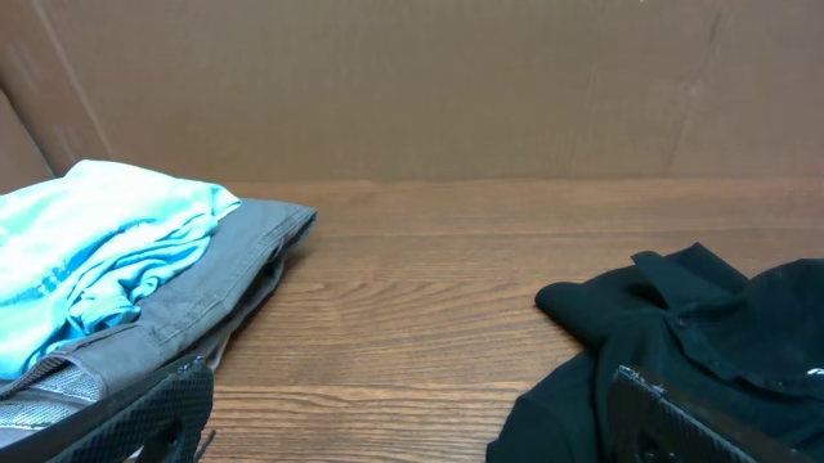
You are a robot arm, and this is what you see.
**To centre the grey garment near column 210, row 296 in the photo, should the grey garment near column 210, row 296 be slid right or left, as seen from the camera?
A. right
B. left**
A

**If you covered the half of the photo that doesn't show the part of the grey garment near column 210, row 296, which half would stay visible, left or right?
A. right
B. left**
B

